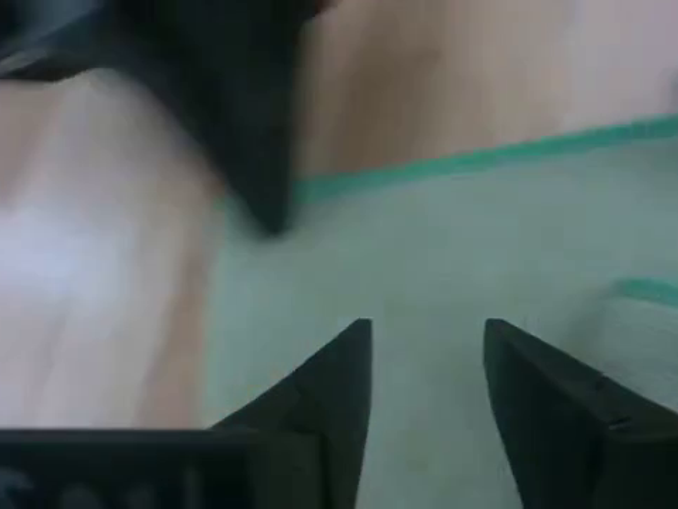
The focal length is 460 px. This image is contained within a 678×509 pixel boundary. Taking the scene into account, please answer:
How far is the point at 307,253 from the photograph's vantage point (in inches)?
6.71

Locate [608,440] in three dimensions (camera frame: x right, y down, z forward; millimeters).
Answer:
(39, 27, 63)

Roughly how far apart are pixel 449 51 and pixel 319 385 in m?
0.149

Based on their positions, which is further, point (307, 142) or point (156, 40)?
point (307, 142)

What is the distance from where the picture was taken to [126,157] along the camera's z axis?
20.5cm

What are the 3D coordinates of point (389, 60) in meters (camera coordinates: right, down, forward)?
(0.020, -0.077, 0.181)

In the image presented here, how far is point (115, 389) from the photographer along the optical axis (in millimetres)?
178

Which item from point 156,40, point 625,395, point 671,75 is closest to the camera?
point 625,395

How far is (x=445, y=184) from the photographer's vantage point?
162 millimetres

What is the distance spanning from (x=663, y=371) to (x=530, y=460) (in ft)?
0.234

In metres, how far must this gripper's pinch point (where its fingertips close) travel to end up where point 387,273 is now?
0.054

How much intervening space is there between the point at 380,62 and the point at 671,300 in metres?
0.135

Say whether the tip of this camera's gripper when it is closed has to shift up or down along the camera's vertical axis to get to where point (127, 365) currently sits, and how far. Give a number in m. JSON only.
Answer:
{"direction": "down", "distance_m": 0.023}

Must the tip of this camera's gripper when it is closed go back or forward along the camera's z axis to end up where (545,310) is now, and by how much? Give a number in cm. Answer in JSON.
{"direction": "forward", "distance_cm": 3.5}

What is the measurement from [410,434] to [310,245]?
0.244ft

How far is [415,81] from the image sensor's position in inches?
6.92

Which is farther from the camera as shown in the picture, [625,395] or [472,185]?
[472,185]

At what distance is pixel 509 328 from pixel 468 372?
45mm

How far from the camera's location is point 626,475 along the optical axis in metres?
0.059

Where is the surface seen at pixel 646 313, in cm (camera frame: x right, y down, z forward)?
(9.6, 1.8, 13.3)

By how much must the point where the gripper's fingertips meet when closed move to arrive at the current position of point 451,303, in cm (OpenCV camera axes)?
(1.6, -0.3, 4.4)

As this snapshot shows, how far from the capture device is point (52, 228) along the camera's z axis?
206 mm

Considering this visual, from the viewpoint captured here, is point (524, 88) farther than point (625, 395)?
Yes

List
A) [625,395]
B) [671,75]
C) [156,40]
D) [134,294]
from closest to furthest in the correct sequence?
[625,395] < [156,40] < [671,75] < [134,294]

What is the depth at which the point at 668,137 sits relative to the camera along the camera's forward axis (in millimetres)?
144

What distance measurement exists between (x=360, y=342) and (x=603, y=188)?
4.12 inches

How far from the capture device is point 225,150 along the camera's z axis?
0.143 m
